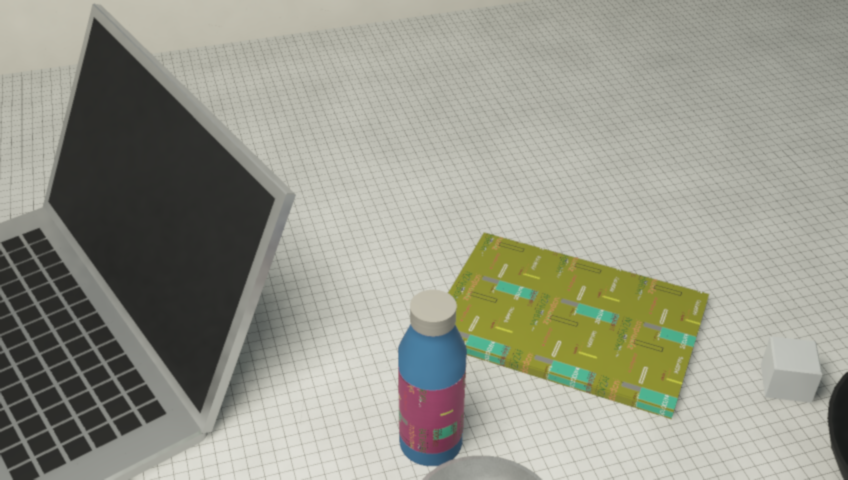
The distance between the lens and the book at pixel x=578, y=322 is 32.1 inches.
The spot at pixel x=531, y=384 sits 30.5 inches from the camera.
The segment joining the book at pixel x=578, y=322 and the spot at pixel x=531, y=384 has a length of 2.9 inches.
